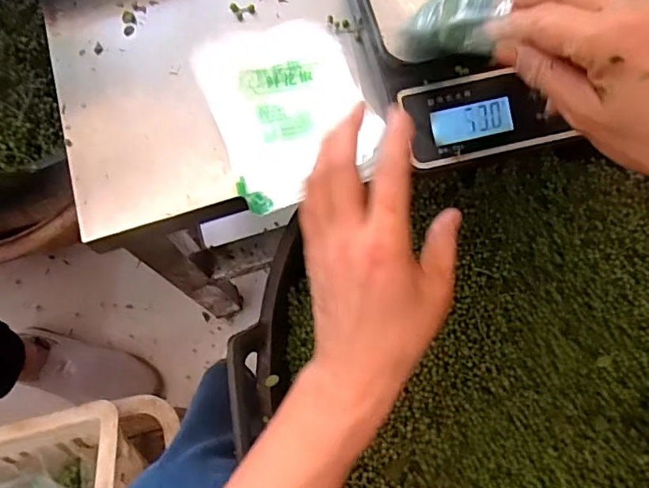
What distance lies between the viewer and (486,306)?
0.529 meters

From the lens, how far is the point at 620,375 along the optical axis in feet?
1.571

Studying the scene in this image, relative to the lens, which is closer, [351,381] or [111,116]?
[351,381]

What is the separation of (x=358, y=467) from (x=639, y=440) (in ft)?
0.819

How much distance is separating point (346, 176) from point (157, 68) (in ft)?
0.804

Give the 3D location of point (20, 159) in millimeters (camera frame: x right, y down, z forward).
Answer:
(-331, -92, 572)

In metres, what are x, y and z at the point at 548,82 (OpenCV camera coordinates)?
(0.117, -0.084, 0.273)

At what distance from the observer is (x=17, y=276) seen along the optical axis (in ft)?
2.845

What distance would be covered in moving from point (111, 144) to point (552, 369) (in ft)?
1.456

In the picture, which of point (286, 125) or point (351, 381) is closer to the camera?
point (351, 381)

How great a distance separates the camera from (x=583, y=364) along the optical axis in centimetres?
49.7

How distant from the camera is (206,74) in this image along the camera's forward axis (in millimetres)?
422

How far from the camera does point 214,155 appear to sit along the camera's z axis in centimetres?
41.4

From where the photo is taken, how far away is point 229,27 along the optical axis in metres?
0.454

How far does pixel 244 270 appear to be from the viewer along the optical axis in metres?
0.616

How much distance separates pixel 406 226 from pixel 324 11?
0.870 feet

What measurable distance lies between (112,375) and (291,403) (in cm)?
57.5

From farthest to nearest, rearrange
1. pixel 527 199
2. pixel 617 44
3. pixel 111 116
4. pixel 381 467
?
pixel 527 199, pixel 381 467, pixel 111 116, pixel 617 44

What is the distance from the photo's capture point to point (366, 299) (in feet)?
0.903

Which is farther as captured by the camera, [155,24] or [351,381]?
[155,24]

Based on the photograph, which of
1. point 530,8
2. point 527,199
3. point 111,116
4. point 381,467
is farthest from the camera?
point 527,199

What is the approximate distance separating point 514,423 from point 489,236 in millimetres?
184

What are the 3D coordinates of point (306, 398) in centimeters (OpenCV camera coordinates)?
(-0.9, 8.2, 28.0)
